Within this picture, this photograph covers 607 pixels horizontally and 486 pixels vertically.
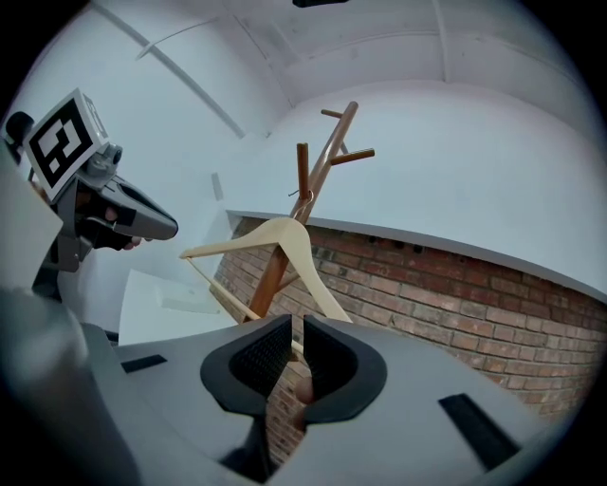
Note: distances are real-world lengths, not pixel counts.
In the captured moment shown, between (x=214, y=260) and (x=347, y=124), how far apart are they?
118.7cm

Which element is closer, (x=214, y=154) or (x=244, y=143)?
(x=214, y=154)

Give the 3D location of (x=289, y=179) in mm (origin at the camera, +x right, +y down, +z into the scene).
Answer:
(-79, -356, 779)

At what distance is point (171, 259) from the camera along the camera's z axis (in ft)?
2.624

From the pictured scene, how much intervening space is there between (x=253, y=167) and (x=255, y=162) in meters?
0.064

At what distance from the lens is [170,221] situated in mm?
130

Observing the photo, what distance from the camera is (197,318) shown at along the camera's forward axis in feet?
1.846

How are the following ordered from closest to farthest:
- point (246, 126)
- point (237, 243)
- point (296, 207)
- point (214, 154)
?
point (237, 243) → point (296, 207) → point (214, 154) → point (246, 126)

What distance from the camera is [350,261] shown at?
0.589 m

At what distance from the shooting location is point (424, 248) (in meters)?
0.460

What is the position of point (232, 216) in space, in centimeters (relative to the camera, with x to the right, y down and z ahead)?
(-58.9, -20.9, 111.3)

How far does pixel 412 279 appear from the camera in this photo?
446 millimetres

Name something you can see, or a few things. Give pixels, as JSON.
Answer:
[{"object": "hanger", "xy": [285, 241]}]

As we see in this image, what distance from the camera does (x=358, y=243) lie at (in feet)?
1.982

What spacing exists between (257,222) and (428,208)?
98.8 centimetres

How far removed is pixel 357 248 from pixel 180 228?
1.145 m

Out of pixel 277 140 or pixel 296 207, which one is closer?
pixel 296 207

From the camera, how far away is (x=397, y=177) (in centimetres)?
46.8
